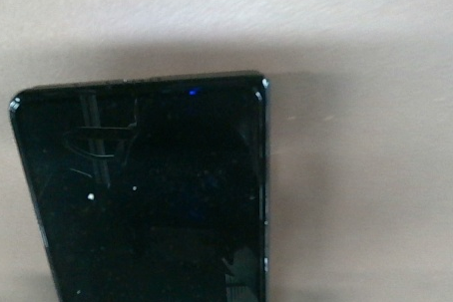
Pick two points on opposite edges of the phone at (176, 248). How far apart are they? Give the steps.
Actual size ≈ 7.0 cm
Edges: (46, 248), (266, 248)
Apparent size = 266 - 46 = 220 px
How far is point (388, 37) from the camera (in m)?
0.116
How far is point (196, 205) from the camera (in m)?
0.114
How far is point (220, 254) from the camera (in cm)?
12.0
